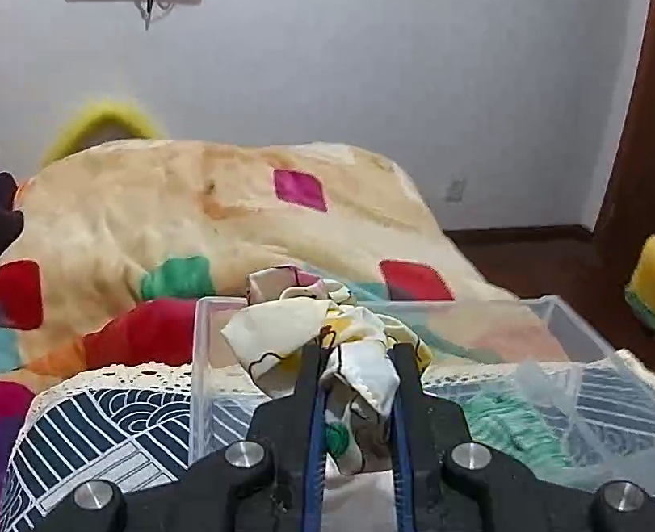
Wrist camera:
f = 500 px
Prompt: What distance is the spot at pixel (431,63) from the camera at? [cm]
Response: 160.0

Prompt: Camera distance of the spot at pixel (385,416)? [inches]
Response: 4.0

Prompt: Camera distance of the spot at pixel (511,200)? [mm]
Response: 2044

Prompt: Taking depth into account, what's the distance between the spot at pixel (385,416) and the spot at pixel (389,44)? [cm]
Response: 161.7

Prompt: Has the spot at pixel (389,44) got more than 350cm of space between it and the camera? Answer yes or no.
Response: No

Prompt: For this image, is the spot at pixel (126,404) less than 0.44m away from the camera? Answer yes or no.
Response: Yes

